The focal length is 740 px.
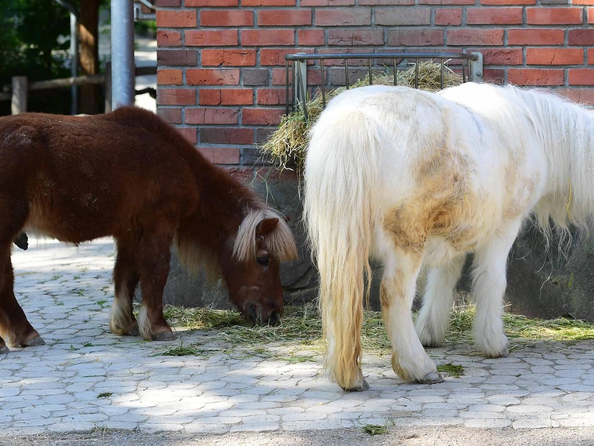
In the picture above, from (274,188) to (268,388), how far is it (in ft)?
6.73

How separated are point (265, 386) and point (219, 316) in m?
1.68

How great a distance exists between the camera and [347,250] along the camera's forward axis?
131 inches

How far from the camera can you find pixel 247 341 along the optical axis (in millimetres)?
4687

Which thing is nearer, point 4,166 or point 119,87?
point 4,166

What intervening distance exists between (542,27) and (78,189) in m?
3.38

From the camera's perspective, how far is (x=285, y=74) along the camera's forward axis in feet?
17.6

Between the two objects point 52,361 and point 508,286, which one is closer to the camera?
point 52,361

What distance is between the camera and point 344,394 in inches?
141

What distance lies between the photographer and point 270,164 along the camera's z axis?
5459mm

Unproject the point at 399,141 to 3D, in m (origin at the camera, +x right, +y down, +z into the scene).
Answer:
(0.48, -0.38, 3.43)

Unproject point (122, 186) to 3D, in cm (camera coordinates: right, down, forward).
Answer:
(-107, -23, 454)

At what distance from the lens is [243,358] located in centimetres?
430

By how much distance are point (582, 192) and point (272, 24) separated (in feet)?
8.07

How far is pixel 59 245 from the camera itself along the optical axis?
8.67 meters

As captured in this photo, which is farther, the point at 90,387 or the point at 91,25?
the point at 91,25

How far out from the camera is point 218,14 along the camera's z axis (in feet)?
17.6

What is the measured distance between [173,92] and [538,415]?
3.50m

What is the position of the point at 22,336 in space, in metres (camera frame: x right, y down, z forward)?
(-1.69, 0.70, 4.53)

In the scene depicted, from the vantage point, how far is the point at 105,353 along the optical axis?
4397mm

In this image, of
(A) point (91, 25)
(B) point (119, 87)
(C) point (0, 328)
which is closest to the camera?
(C) point (0, 328)

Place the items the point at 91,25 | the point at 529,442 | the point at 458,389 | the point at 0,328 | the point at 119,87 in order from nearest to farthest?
the point at 529,442, the point at 458,389, the point at 0,328, the point at 119,87, the point at 91,25

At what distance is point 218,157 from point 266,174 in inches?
15.0
